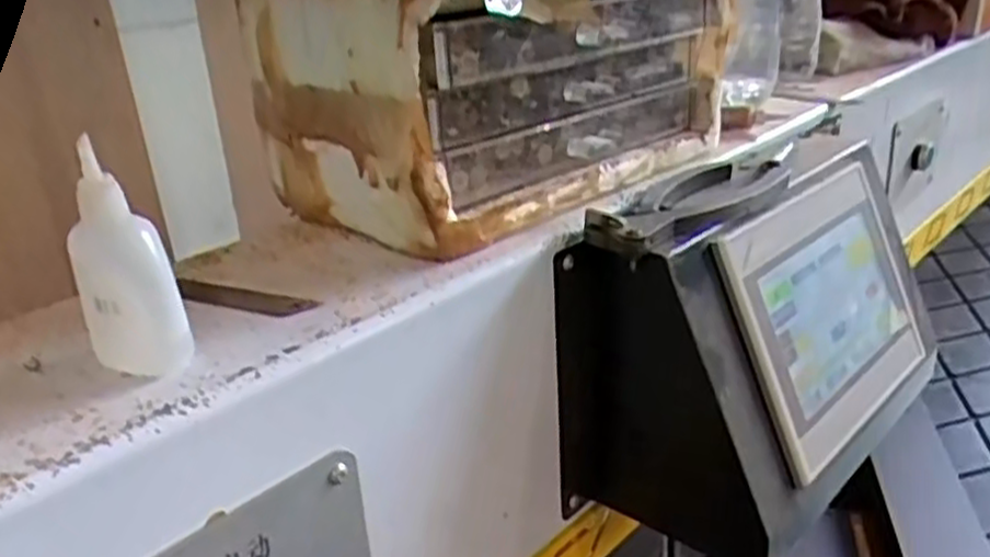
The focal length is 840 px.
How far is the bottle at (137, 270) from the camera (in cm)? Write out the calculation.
Edges: (83, 133), (153, 377)
Real span ≈ 9.8 cm
Apparent span = √((153 - 83)² + (377 - 133)²) = 254 px
Distance from the camera = focal length · real span / apparent span = 840 · 9.8 / 254 = 32.4 cm
